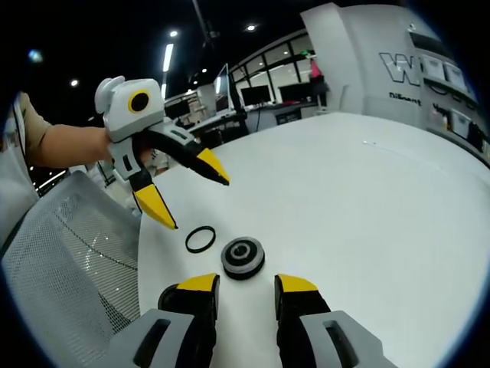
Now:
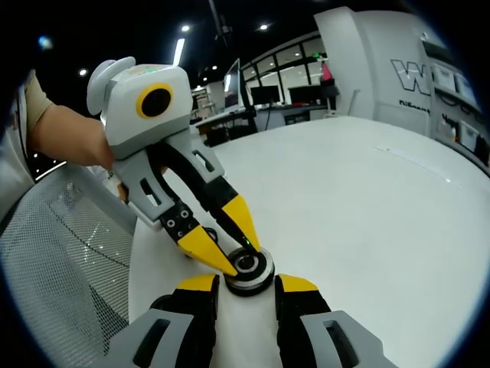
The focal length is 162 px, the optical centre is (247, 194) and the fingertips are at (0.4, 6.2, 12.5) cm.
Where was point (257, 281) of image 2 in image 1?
[250, 265]
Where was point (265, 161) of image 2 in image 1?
[257, 161]
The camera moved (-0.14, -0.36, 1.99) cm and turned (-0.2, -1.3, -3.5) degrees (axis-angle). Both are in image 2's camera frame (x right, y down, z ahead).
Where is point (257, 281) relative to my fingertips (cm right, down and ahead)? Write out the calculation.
Match in image 1: (250, 265)
Lens distortion: too large to triangulate
Depth by eye ≈ 10.6 cm
Right of the camera ≈ 0.7 cm
Down from the camera ≈ 6.3 cm
From the fingertips = (right, down, depth) - fingertips = (0.7, 6.3, 10.6) - (0.4, 6.2, 12.5) = (0.3, 0.1, -1.9) cm
Is that point where the fingertips would close? yes
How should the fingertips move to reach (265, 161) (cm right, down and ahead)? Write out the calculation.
Match in image 1: (257, 161)
Lens distortion: small
Without the rotation = (257, 161) rotated by (0.2, 1.3, 3.5) degrees = (263, 161)
Parallax in x = 263 - 265 = -2 px, too small to triangulate
Depth by eye ≈ 34.2 cm
Right of the camera ≈ 3.9 cm
Down from the camera ≈ -7.1 cm
From the fingertips = (right, down, depth) - fingertips = (3.9, -7.1, 34.2) - (0.4, 6.2, 12.5) = (3.5, -13.3, 21.7) cm
Is that point where the fingertips would close? no
